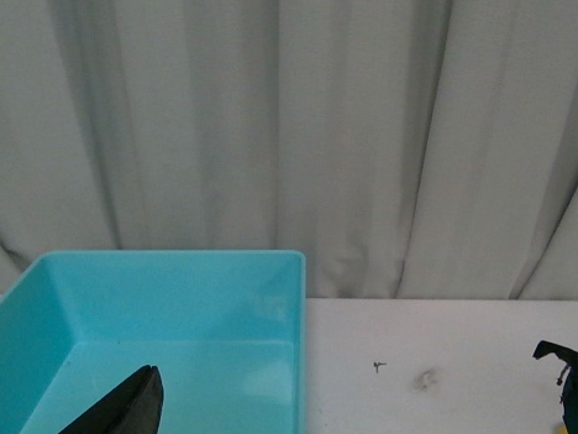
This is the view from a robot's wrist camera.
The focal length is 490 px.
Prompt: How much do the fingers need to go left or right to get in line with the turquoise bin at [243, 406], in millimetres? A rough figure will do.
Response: Left by 64 mm

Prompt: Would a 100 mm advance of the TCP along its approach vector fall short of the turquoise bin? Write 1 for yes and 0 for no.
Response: 1

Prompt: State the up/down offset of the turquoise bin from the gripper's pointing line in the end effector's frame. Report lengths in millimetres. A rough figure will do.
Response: Down by 249 mm

